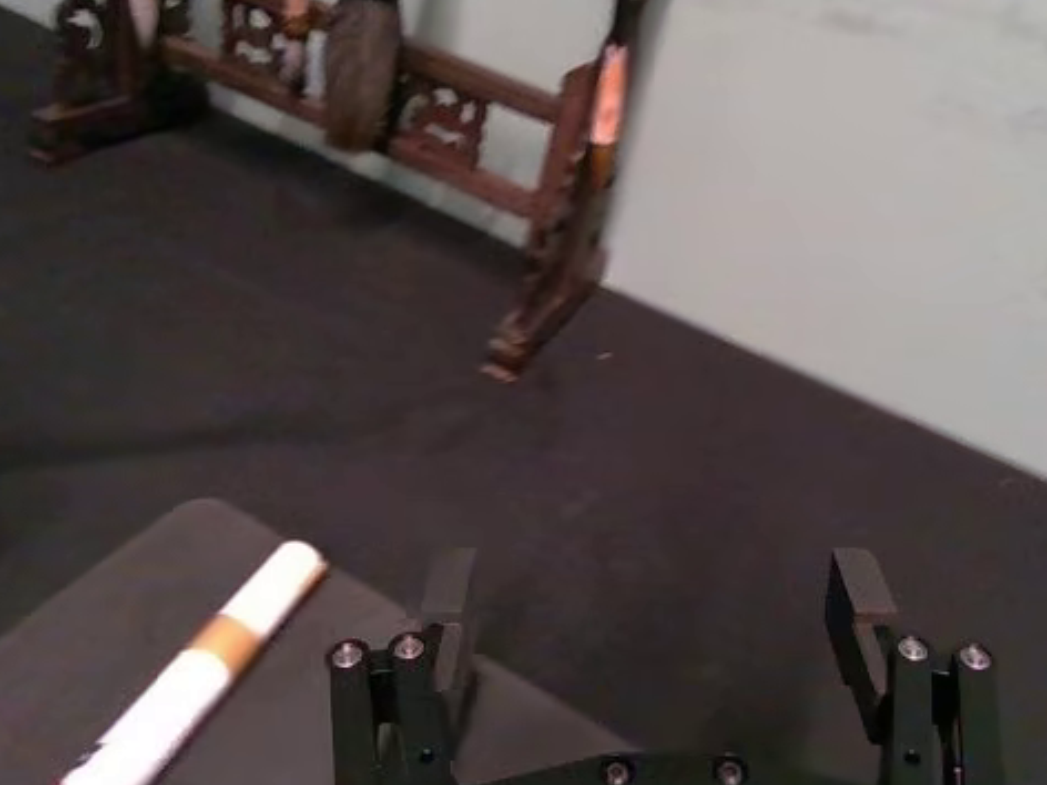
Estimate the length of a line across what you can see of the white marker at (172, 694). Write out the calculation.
Actual size ~ 1.6 cm
Endpoints: (156, 679), (202, 721)
Size in pixels = sqrt((202 - 156)**2 + (721 - 679)**2) = 62 px
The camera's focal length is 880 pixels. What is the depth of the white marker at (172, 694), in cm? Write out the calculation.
Depth = focal length * actual size / size in pixels = 880 * 1.6 / 62 = 22.7 cm
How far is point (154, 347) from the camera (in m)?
0.33
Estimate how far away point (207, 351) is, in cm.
33.8
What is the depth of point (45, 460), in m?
0.28
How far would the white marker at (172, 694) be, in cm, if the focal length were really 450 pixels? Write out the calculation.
Depth = focal length * actual size / size in pixels = 450 * 1.6 / 62 = 11.6 cm
